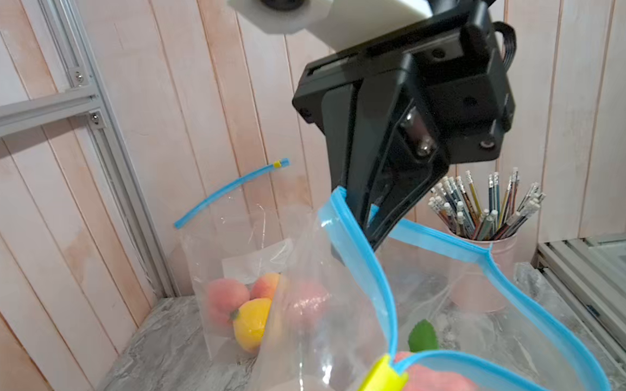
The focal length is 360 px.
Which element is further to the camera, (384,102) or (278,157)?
(278,157)

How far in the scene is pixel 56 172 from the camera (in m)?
0.52

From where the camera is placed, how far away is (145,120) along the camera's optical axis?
614 mm

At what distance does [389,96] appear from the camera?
161mm

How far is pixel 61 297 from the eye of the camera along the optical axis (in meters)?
0.49

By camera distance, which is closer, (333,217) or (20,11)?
(333,217)

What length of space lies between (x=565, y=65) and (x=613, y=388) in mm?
417

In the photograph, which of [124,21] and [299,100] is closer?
[299,100]

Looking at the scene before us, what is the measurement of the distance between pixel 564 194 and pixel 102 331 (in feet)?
2.58

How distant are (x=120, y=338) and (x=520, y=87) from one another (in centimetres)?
73.5

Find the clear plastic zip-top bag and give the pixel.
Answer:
(328, 307)

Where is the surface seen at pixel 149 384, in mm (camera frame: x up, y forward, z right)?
(-263, 510, -243)

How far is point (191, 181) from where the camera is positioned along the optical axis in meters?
0.65

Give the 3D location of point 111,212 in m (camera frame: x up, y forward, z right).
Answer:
(-0.030, 0.610, -0.343)

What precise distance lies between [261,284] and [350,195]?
43.3cm

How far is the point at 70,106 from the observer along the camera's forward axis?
0.53m

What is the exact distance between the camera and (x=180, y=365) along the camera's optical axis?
1.754 ft

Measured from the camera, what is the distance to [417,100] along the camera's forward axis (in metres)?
0.17
